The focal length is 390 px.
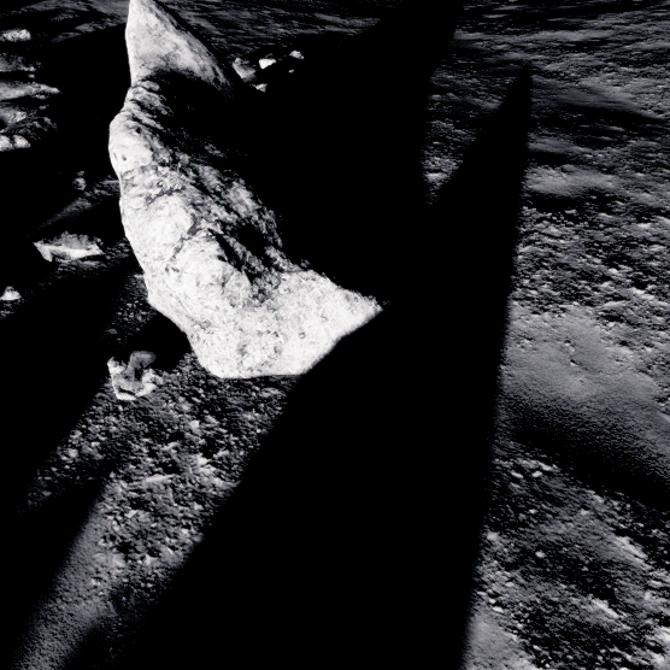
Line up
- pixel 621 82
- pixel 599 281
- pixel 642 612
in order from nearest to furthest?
pixel 642 612 → pixel 599 281 → pixel 621 82

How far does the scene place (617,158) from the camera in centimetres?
512

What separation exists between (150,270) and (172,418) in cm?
120

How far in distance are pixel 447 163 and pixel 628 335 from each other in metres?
3.03

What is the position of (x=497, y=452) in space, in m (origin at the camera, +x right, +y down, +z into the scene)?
(1.20, 0.87, 2.95)

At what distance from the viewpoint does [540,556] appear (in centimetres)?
254

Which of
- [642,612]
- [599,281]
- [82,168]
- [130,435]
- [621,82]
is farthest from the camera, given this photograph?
[621,82]

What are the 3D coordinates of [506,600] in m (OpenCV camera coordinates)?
(1.03, 1.61, 2.42)

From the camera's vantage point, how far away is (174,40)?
3.08 metres

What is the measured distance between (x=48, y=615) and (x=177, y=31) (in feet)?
14.2

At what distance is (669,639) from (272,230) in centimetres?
361

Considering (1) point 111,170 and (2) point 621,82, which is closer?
(1) point 111,170

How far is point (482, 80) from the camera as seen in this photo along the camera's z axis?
7.10m

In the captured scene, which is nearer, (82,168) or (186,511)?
(186,511)

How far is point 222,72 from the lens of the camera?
328 centimetres

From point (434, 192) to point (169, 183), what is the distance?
328cm

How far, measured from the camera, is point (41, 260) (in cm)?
404

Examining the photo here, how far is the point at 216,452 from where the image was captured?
2.94 metres

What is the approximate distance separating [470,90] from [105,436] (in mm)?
7604

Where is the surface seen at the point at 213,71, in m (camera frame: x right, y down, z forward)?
(-1.05, -2.27, 3.23)

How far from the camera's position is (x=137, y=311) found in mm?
3699

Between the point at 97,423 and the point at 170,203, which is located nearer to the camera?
the point at 170,203

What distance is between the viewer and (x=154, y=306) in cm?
371
